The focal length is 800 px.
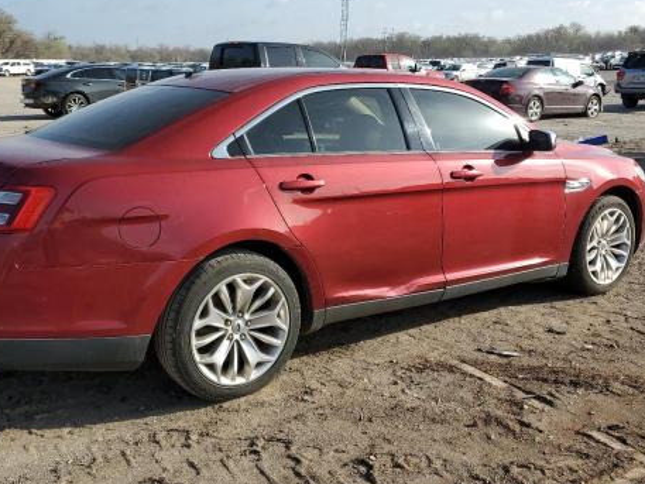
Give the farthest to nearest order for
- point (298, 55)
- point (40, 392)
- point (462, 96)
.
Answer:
point (298, 55)
point (462, 96)
point (40, 392)

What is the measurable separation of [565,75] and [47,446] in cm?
2117

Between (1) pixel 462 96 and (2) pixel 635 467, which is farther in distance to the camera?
(1) pixel 462 96

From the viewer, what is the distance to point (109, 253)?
11.4 ft

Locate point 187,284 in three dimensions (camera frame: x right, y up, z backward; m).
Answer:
(-0.63, -0.20, -3.69)

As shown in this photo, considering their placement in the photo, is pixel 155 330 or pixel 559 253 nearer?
pixel 155 330

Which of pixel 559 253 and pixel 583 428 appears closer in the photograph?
pixel 583 428

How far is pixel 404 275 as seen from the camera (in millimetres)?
4580

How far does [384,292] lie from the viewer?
14.8 ft

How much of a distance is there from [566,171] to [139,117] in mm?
2909

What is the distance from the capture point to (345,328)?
513cm

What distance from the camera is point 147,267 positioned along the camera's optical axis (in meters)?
3.55

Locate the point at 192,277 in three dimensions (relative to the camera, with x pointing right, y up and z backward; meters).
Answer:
(-0.60, -0.16, -3.70)

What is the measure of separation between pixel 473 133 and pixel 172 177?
2171 mm

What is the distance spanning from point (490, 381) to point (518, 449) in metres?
0.76

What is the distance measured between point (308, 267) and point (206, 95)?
1.06m

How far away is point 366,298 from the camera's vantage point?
14.5 ft

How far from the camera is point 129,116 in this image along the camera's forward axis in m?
4.20

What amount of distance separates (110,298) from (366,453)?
1298 mm

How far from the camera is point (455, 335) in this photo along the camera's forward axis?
5023 millimetres

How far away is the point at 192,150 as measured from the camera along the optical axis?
3.81 meters

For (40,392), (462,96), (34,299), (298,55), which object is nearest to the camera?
(34,299)

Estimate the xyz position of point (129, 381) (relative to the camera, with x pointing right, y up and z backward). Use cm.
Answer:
(-101, -73, -417)
